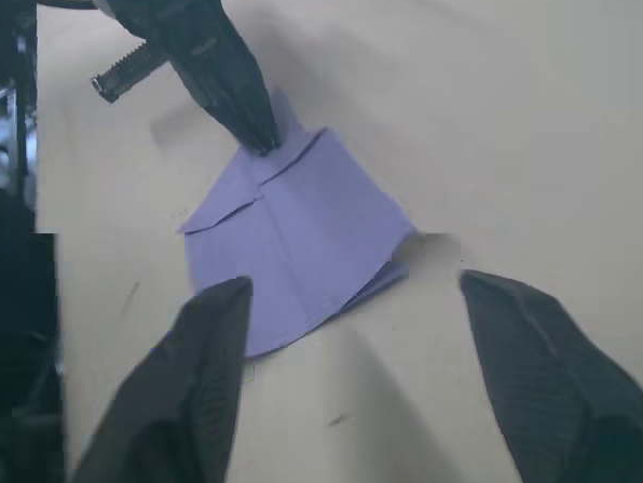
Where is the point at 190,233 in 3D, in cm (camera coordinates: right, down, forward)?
(-6.1, -0.4, 19.7)

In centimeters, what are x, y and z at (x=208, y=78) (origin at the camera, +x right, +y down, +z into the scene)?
(-4.9, -7.1, 18.3)

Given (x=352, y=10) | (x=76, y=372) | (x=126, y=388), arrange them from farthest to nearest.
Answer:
(x=352, y=10)
(x=76, y=372)
(x=126, y=388)

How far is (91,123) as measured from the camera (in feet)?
0.927

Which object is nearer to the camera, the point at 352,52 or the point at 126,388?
the point at 126,388

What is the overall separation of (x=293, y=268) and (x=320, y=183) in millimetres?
42

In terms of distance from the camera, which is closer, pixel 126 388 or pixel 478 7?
pixel 126 388

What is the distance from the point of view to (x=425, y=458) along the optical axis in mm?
120

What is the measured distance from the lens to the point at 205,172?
21.9 cm

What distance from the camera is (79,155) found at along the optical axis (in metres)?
0.268

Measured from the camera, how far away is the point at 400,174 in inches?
6.88

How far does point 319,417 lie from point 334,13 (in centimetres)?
22.8

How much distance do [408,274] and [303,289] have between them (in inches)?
1.52

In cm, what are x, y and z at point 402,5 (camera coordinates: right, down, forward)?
(4.6, -13.3, 23.6)

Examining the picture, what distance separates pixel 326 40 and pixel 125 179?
140 mm

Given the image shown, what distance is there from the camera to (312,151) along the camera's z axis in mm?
196

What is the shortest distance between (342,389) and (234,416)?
0.063 metres

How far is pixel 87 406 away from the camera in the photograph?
6.70 inches

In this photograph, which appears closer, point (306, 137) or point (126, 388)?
point (126, 388)

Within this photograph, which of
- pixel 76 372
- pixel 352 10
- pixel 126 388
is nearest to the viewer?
pixel 126 388

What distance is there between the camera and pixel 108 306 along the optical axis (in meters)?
0.195

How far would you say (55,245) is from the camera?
0.227m

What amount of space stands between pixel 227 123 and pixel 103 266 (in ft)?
0.310
